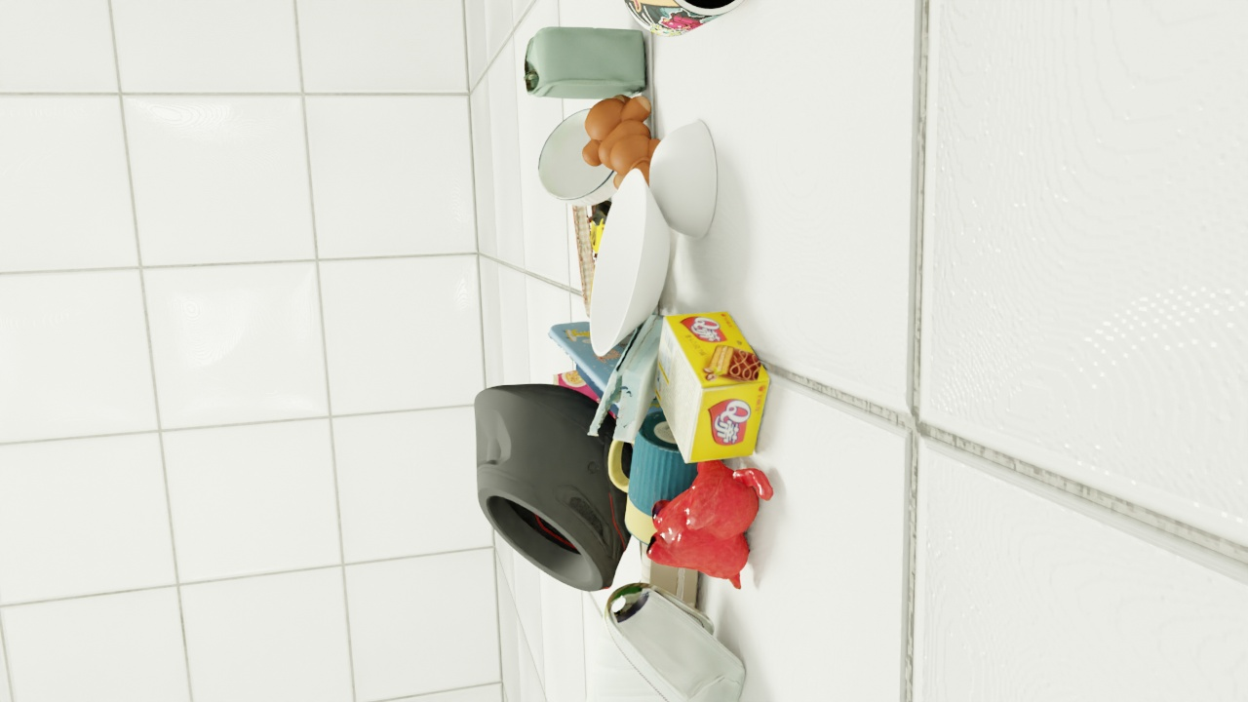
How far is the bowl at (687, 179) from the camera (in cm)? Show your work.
Endpoints: (695, 121), (695, 237)
Actual size ≈ 10.9 cm
Size in pixels = 237 - 121 = 116 px
Focal length ≈ 890 px
Distance = focal length · actual size / size in pixels = 890 · 10.9 / 116 = 83.6 cm
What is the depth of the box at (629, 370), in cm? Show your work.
Endpoints: (651, 315), (597, 435)
Actual size ≈ 12.5 cm
Size in pixels = √((651 - 597)² + (435 - 315)²) = 132 px
Distance = focal length · actual size / size in pixels = 890 · 12.5 / 132 = 84.3 cm
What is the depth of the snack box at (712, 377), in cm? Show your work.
Endpoints: (714, 311), (714, 460)
Actual size ≈ 12.5 cm
Size in pixels = 460 - 311 = 149 px
Distance = focal length · actual size / size in pixels = 890 · 12.5 / 149 = 74.7 cm
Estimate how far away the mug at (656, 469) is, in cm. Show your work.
Endpoints: (656, 408), (645, 546)
Actual size ≈ 13.2 cm
Size in pixels = √((656 - 645)² + (546 - 408)²) = 138 px
Distance = focal length · actual size / size in pixels = 890 · 13.2 / 138 = 85.1 cm
